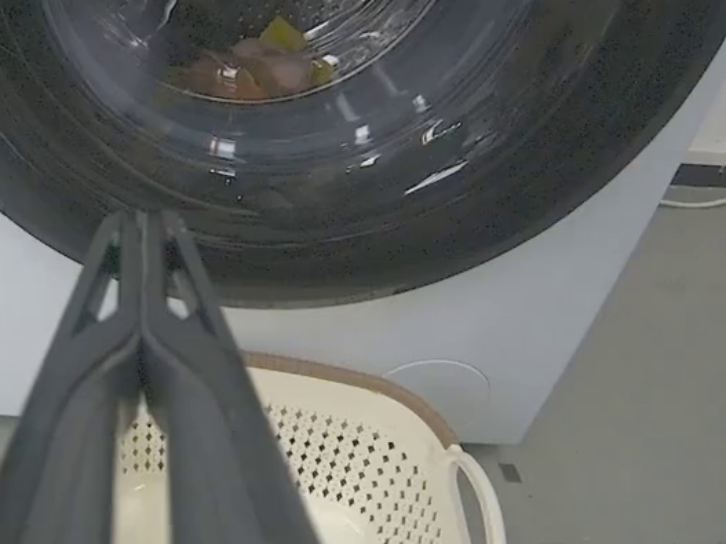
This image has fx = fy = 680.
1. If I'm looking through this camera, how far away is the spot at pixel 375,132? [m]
0.491
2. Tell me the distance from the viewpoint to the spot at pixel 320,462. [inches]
25.1
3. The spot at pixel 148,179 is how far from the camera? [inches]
17.3
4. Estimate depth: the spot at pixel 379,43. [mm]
471
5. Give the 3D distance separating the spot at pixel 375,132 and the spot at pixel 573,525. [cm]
44.3
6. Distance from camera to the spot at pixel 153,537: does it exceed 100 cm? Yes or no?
No.
